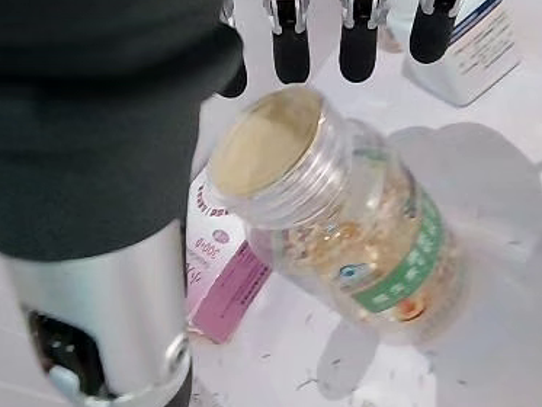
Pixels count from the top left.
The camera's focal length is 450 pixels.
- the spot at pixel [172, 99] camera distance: 6 cm
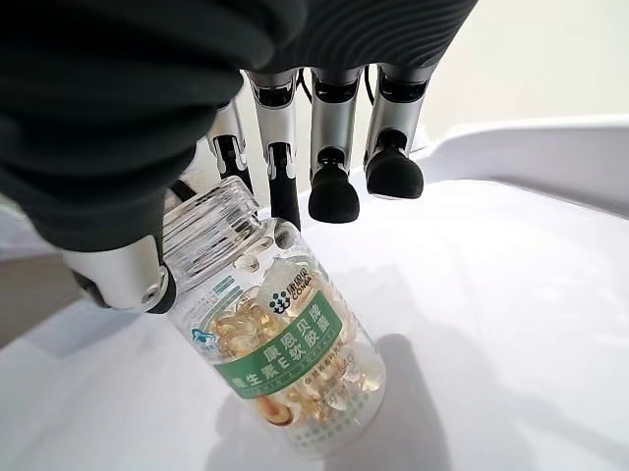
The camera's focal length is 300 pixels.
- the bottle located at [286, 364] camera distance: 8 cm
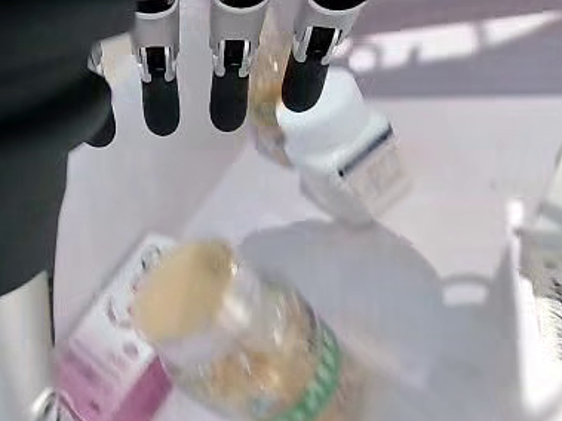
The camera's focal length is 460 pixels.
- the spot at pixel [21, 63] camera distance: 5 cm
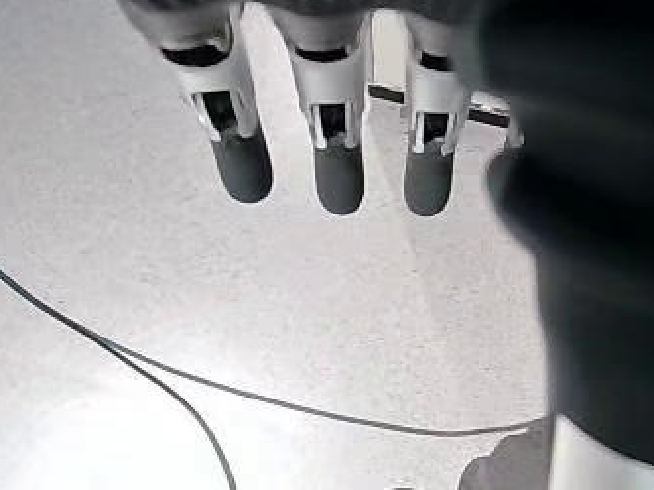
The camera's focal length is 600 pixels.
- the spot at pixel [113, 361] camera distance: 67 cm
